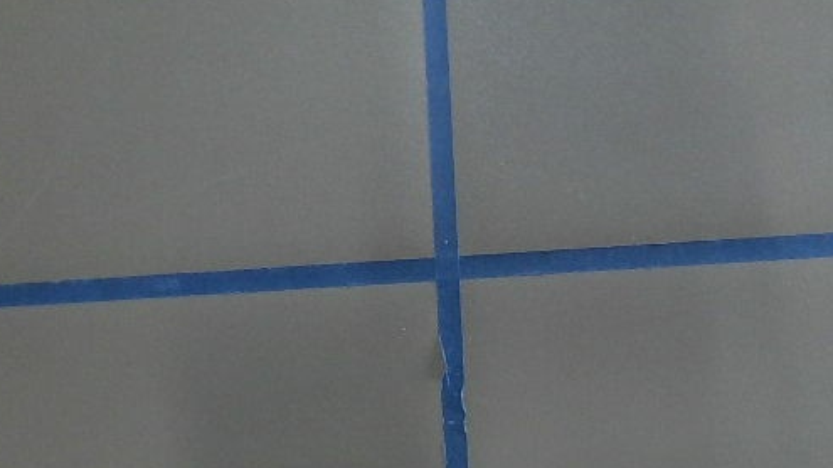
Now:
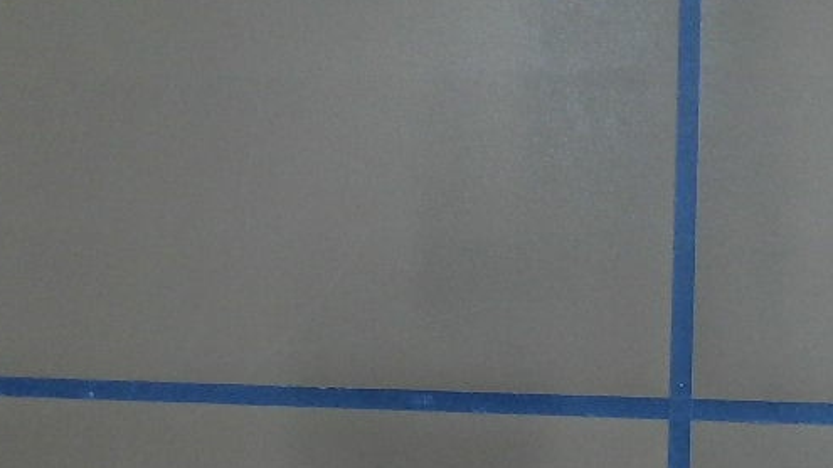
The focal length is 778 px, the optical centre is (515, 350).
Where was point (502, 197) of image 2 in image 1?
[236, 53]
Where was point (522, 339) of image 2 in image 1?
[271, 208]
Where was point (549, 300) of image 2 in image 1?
[297, 163]
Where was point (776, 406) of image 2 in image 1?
[548, 256]
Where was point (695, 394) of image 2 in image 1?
[462, 251]
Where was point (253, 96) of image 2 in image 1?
out of view
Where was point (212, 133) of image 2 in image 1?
out of view
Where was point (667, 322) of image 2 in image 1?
[426, 175]
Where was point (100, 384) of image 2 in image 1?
out of view
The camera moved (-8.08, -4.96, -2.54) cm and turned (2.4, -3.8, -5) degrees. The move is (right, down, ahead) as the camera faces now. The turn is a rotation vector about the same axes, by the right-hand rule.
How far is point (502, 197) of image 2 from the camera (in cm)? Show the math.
Match in image 1: (236, 53)
Lens distortion: small
Without the rotation = (236, 53) rotated by (-2.4, 3.8, 5) degrees = (321, 75)
Shift in x = 321 - 502 = -181 px
Pixels from centre = 321 - 515 = -194 px
Depth = (focal length * move right - pixels from centre * move ahead) / shift = (778 * (-8.08) - (-194) * (-2.54)) / (-181) = (-6286.24 - 492.76) / (-181) = -6779 / (-181) = 37.5 cm
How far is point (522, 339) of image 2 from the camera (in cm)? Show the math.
Match in image 1: (271, 208)
Lens distortion: small
Without the rotation = (271, 208) rotated by (-2.4, 3.8, 5) degrees = (340, 226)
Shift in x = 340 - 522 = -182 px
Pixels from centre = 340 - 515 = -175 px
Depth = (focal length * move right - pixels from centre * move ahead) / shift = (778 * (-8.08) - (-175) * (-2.54)) / (-182) = (-6286.24 - 444.5) / (-182) = -6730.74 / (-182) = 37.0 cm
